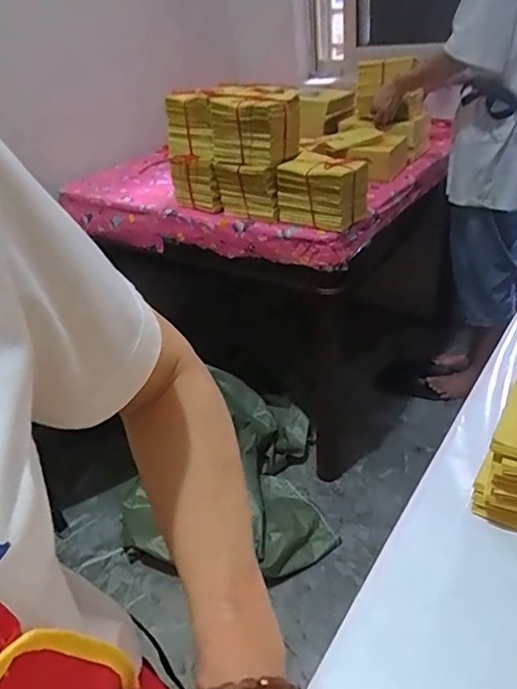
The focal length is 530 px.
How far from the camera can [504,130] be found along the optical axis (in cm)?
134.6

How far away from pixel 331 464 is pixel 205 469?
1947 mm

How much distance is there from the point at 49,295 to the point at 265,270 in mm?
1156

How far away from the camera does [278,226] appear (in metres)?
1.247

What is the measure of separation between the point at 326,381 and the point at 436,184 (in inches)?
36.14

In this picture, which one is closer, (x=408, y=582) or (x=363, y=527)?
(x=408, y=582)

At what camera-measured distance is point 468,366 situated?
2004mm

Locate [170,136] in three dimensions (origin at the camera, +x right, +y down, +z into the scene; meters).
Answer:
(-0.220, -0.524, 1.334)

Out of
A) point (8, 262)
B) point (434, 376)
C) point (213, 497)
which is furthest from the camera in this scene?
point (434, 376)

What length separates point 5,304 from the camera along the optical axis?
19.4 centimetres

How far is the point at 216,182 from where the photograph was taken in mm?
1306

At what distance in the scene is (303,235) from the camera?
48.41 inches

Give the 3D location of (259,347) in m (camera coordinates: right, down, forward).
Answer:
(0.005, 0.011, 2.139)

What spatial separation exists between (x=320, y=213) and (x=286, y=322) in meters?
0.894

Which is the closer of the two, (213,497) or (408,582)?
(213,497)

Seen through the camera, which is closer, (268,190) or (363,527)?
(268,190)

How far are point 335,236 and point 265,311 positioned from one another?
896 millimetres

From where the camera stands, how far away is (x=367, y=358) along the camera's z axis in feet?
6.706

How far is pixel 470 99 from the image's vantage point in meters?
1.385

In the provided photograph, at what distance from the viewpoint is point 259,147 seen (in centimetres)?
117.9

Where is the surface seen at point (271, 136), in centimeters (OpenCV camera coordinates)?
(2.8, -45.2, 115.4)

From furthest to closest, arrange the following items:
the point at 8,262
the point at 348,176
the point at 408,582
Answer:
the point at 348,176
the point at 408,582
the point at 8,262

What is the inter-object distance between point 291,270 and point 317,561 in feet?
2.558
